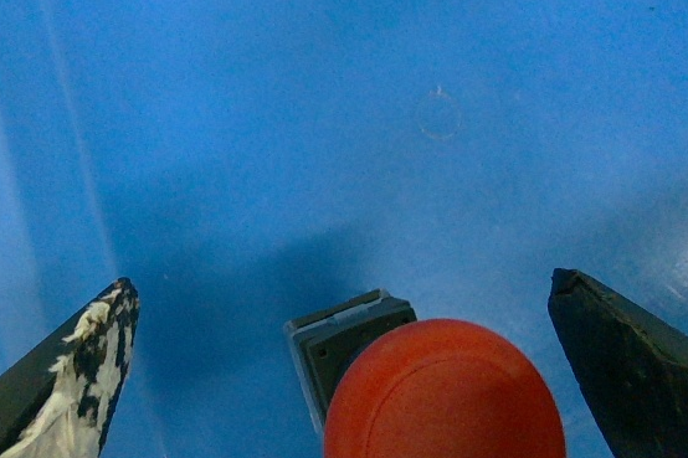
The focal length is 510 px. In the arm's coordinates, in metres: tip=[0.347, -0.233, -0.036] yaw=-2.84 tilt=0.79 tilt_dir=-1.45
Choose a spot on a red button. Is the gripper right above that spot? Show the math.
Red button: pixel (443, 394)
Spot straight below the gripper: (310, 299)
Gap right in the picture: about 0.007 m
Gap up in the picture: about -0.015 m
Picture right, in the arm's axes = (cos(yaw), sin(yaw)) = (cos(-2.84), sin(-2.84)) = (-0.955, -0.297)
Picture up, in the arm's axes = (-sin(yaw), cos(yaw)) = (0.297, -0.955)
Move = gap right * picture right + gap up * picture up = 0.007 * (-0.955, -0.297) + (-0.015) * (0.297, -0.955) = (-0.011, 0.012) m
Target = tip + move = (0.347, -0.233) + (-0.011, 0.012) = (0.336, -0.221) m
Distance to move = sqrt((-0.011)^2 + 0.012^2) = 0.016 m
Lined up (within 0.02 m)? 0.016 < 0.02, so yes
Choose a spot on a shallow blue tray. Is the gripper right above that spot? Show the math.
Shallow blue tray: pixel (209, 119)
Spot straight below the gripper: (310, 299)
Gap right in the picture: about -0.030 m
Gap up in the picture: about 0.054 m
Picture right, in the arm's axes = (cos(yaw), sin(yaw)) = (cos(-2.84), sin(-2.84)) = (-0.955, -0.297)
Picture up, in the arm's axes = (-sin(yaw), cos(yaw)) = (0.297, -0.955)
Move = gap right * picture right + gap up * picture up = -0.030 * (-0.955, -0.297) + 0.054 * (0.297, -0.955) = (0.045, -0.043) m
Target = tip + move = (0.347, -0.233) + (0.045, -0.043) = (0.392, -0.276) m
Distance to move = sqrt(0.045^2 + (-0.043)^2) = 0.062 m
Lined up (within 0.02 m)? 0.062 >= 0.02, so no
